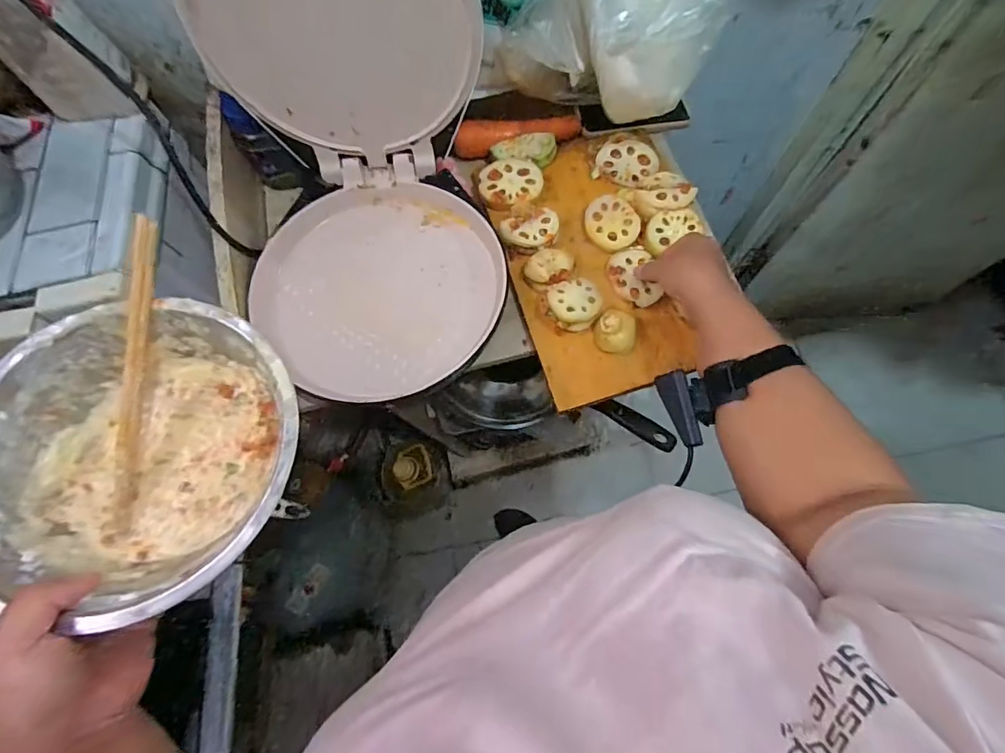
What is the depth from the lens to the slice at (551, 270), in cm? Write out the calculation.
Edge pixels: (522, 266), (574, 266)
Real size across the line of sight ≈ 6.2 cm
Size in pixels = 574 − 522 = 52 px
Focal length ≈ 480 px
Depth = focal length × real size ÷ size in pixels = 480 × 6.2 ÷ 52 = 57.2 cm
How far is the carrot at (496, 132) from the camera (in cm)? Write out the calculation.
Edge pixels: (455, 137), (581, 132)
Real size across the line of sight ≈ 17.6 cm
Size in pixels = √((581 − 455)² + (137 − 132)²) = 126 px
Depth = focal length × real size ÷ size in pixels = 480 × 17.6 ÷ 126 = 67.0 cm
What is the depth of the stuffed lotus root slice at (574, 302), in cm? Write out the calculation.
Edge pixels: (546, 304), (603, 304)
Real size across the line of sight ≈ 6.6 cm
Size in pixels = 603 − 546 = 57 px
Depth = focal length × real size ÷ size in pixels = 480 × 6.6 ÷ 57 = 55.6 cm
